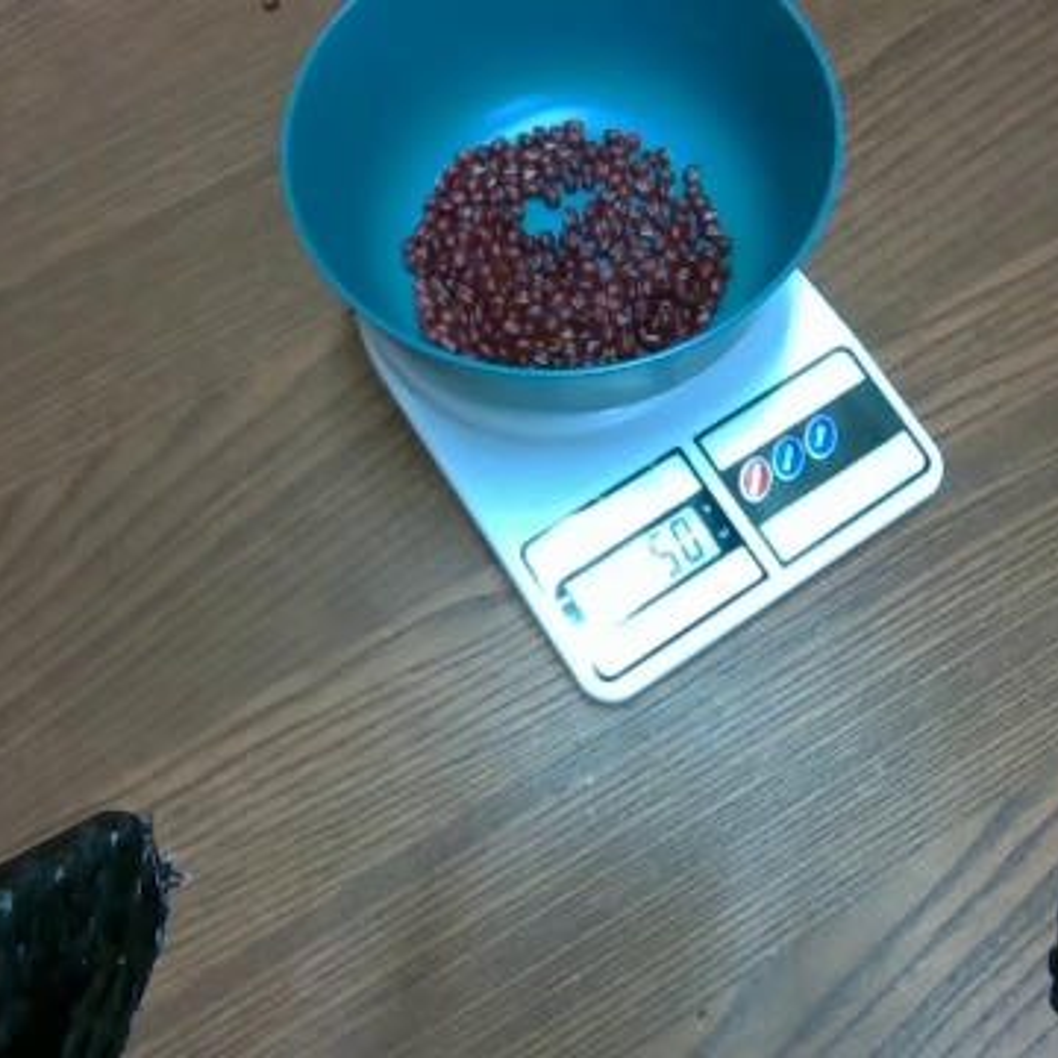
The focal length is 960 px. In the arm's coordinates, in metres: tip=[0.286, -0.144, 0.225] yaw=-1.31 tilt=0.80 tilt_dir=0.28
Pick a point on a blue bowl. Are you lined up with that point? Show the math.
Blue bowl: at (436, 74)
Where the gripper would land if lowered vertically: (631, 871)
Offset right in the image ≈ -0.068 m
Offset up in the image ≈ 0.256 m
Image right, in the arm's axes = (cos(yaw), sin(yaw)) = (cos(-1.31), sin(-1.31)) = (0.258, -0.966)
Image up, in the arm's axes = (-sin(yaw), cos(yaw)) = (0.966, 0.258)
Move = offset right × image right + offset up × image up = -0.068 × (0.258, -0.966) + 0.256 × (0.966, 0.258) = (0.230, 0.132) m
Goal = tip + move = (0.286, -0.144) + (0.230, 0.132) = (0.516, -0.012) m
Distance to move = √(0.230² + 0.132²) = 0.265 m
Lined up (within 0.02 m)? 0.265 ≥ 0.02, so no
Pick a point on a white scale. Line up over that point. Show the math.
White scale: at (665, 509)
Where the gripper would land if lowered vertically: (631, 871)
Offset right in the image ≈ 0.011 m
Offset up in the image ≈ 0.118 m
Image right, in the arm's axes = (cos(yaw), sin(yaw)) = (cos(-1.31), sin(-1.31)) = (0.258, -0.966)
Image up, in the arm's axes = (-sin(yaw), cos(yaw)) = (0.966, 0.258)
Move = offset right × image right + offset up × image up = 0.011 × (0.258, -0.966) + 0.118 × (0.966, 0.258) = (0.117, 0.020) m
Goal = tip + move = (0.286, -0.144) + (0.117, 0.020) = (0.403, -0.124) m
Distance to move = √(0.117² + 0.020²) = 0.119 m
Lined up before moving (within 0.02 m)? 0.119 ≥ 0.02, so no
